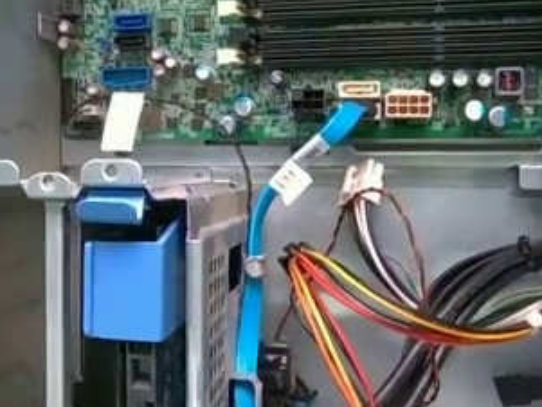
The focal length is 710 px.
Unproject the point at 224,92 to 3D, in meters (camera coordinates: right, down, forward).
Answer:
(-0.022, -0.051, 0.327)

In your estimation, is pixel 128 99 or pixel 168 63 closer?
pixel 128 99

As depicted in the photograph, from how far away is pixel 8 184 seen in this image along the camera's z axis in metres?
0.19

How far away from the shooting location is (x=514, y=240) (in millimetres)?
327

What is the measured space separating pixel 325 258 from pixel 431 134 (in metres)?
0.08

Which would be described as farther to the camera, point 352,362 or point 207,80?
point 207,80

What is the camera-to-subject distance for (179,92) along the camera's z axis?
0.33 meters

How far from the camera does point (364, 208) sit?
31.4 centimetres

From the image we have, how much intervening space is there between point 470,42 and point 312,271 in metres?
0.12

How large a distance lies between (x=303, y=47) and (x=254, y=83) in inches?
1.07

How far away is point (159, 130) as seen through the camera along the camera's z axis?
1.082 feet

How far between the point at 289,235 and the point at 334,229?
21 mm

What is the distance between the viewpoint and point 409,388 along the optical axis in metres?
0.28

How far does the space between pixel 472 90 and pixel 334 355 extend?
0.13 meters

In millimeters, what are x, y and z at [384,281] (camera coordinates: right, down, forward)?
(46, 32, 302)

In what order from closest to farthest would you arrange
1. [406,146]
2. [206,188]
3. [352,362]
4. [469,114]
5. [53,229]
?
[53,229] → [206,188] → [352,362] → [469,114] → [406,146]

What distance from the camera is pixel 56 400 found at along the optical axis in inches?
7.76

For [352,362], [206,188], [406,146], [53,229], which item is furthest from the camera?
[406,146]

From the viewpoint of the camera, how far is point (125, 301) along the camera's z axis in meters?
0.19

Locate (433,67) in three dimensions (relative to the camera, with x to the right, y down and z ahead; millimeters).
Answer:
(69, -59, 314)

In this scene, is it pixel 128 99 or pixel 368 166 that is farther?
pixel 368 166

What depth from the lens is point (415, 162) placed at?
0.33 meters

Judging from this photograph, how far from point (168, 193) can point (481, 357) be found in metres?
0.20
